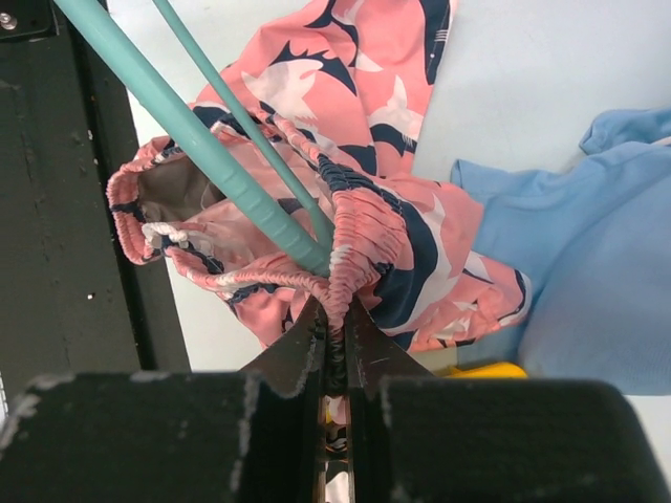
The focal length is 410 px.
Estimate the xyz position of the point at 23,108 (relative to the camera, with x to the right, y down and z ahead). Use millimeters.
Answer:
(-304, -140, 389)

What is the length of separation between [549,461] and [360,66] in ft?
1.469

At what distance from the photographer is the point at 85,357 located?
1.225 feet

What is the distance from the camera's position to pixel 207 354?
1.276 feet

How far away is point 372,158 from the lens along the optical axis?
381mm

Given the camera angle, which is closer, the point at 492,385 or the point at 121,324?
the point at 492,385

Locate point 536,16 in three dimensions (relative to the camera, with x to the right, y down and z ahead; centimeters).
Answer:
(22.0, -26.7, 45.5)

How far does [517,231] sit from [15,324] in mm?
490

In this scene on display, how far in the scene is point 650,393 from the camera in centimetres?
23.6

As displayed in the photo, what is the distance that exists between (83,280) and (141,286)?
0.166ft

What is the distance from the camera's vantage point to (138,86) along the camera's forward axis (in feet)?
0.395

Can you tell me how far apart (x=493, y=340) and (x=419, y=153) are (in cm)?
20.4

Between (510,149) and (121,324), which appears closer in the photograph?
(121,324)

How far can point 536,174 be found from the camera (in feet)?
1.405

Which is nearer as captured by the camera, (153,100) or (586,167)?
(153,100)

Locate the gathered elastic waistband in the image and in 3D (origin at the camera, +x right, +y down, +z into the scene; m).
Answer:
[363,241], at (0.007, -0.004, 0.132)

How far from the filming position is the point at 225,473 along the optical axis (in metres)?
0.031

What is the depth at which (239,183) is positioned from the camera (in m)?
0.128
